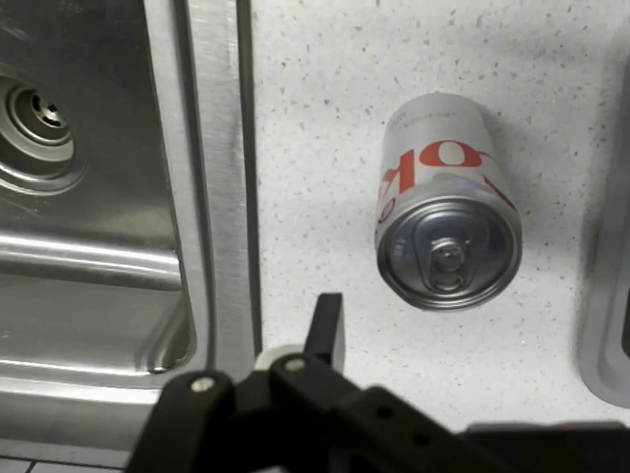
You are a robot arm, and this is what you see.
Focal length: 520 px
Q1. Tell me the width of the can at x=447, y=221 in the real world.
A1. It measures about 0.053 m.

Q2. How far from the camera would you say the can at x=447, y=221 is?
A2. I'd estimate 0.187 m.

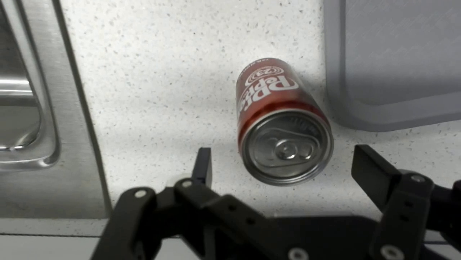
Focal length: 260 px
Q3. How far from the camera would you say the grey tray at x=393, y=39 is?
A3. I'd estimate 0.220 m.

